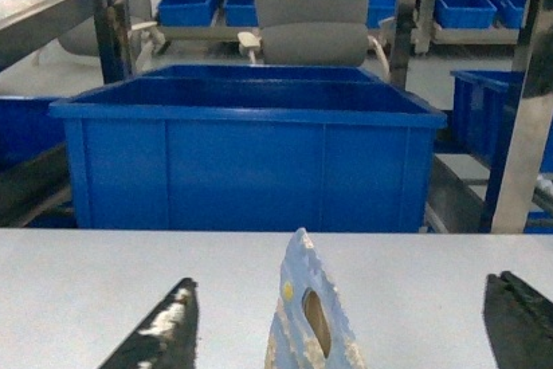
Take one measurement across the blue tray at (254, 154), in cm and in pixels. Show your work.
True span: about 43.2 cm
Edges: (69, 151), (432, 157)
Span in the image = sqrt((432 - 69)^2 + (157 - 151)^2) = 363 px
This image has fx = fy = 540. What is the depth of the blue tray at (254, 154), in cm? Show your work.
Distance = focal length * true span / span in the image = 540 * 43.2 / 363 = 64.3 cm
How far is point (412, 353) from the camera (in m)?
0.453
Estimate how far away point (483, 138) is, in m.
1.081
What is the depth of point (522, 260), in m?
0.567
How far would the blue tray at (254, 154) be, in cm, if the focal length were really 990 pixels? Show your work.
Distance = focal length * true span / span in the image = 990 * 43.2 / 363 = 117.8 cm
